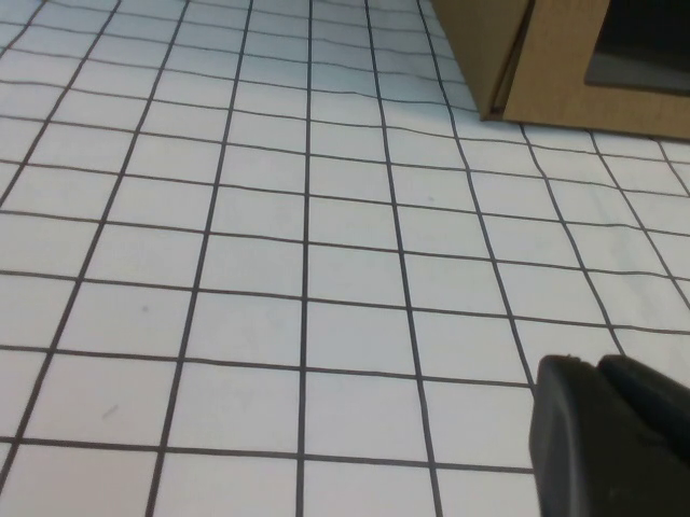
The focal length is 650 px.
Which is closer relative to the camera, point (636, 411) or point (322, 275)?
point (636, 411)

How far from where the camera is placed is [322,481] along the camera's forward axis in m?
0.224

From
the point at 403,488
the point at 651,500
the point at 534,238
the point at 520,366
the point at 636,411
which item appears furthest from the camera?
the point at 534,238

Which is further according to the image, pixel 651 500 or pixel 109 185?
pixel 109 185

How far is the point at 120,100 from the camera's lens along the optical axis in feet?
1.265

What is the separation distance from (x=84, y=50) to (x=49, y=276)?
0.211 meters

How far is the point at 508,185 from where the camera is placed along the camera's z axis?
1.247ft

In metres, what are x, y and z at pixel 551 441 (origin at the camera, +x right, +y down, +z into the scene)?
(0.033, 0.028, 0.105)

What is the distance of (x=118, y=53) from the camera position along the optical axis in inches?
16.84

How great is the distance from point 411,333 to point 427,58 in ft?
0.928

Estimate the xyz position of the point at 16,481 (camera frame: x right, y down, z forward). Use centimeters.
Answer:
(-10.4, 6.9, 20.9)

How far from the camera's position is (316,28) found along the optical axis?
0.506 m

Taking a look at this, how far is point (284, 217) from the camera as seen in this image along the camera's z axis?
328 millimetres

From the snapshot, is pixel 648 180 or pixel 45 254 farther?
pixel 648 180

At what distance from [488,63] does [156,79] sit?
211mm

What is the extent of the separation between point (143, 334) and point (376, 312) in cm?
9.7

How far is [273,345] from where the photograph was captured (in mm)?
265

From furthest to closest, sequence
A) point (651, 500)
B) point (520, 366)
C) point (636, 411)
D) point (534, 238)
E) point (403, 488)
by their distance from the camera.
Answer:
point (534, 238)
point (520, 366)
point (403, 488)
point (636, 411)
point (651, 500)

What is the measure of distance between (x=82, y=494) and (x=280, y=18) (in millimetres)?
399

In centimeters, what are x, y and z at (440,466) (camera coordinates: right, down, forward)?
(3.3, 7.2, 23.5)

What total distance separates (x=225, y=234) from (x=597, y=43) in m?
0.254

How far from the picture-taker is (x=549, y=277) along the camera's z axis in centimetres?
32.4

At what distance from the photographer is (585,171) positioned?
0.404 metres
